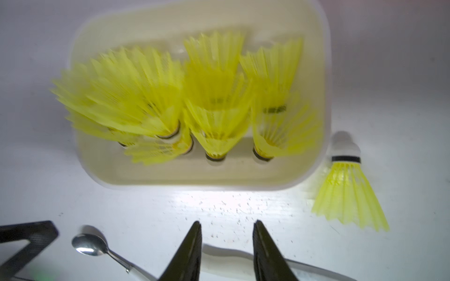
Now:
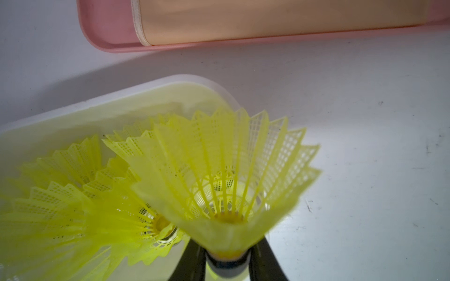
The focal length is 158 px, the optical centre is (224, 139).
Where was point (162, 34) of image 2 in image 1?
out of view
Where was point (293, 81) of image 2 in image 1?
[354, 34]
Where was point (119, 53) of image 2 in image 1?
out of view
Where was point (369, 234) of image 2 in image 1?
[402, 189]
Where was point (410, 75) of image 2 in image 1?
out of view
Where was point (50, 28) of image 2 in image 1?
out of view
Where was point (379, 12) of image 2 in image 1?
out of view
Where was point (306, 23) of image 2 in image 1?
out of view
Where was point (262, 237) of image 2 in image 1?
on the gripper
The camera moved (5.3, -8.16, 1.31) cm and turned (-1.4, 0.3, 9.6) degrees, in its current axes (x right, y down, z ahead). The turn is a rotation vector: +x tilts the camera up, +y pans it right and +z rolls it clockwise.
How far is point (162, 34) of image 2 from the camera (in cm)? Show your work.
Same point in image 1: out of view, so can't triangulate
Depth by eye ≈ 15.1 cm
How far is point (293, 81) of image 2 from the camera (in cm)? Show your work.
Same point in image 1: (354, 34)
Lens distortion: small, but non-square pixels can throw off triangulation
Depth by eye ≈ 16.1 cm
